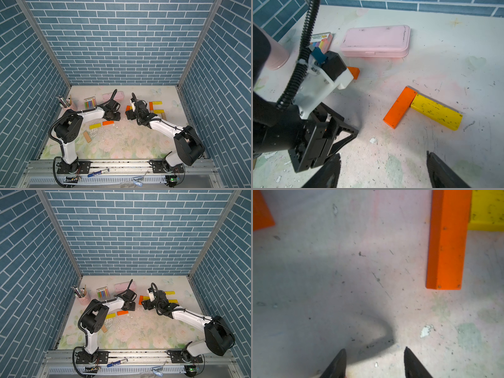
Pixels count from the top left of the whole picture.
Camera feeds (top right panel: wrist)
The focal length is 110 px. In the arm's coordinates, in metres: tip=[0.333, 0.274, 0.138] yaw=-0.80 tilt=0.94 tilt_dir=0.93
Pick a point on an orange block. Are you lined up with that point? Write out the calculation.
Orange block: at (399, 107)
Going straight down, the gripper lands at: (395, 156)
Error right in the image: about 0.014 m
Error up in the image: about 0.085 m
Image right, in the arm's axes = (cos(yaw), sin(yaw)) = (cos(-0.80), sin(-0.80)) = (0.697, -0.717)
Image up, in the arm's axes = (-sin(yaw), cos(yaw)) = (0.717, 0.697)
Move = error right * image right + error up * image up = 0.014 * (0.697, -0.717) + 0.085 * (0.717, 0.697) = (0.071, 0.049) m
Target = tip + move = (0.333, 0.274) + (0.071, 0.049) = (0.404, 0.323) m
Length of the move = sqrt(0.071^2 + 0.049^2) = 0.086 m
Lined up (within 0.02 m)? 0.086 >= 0.02, so no
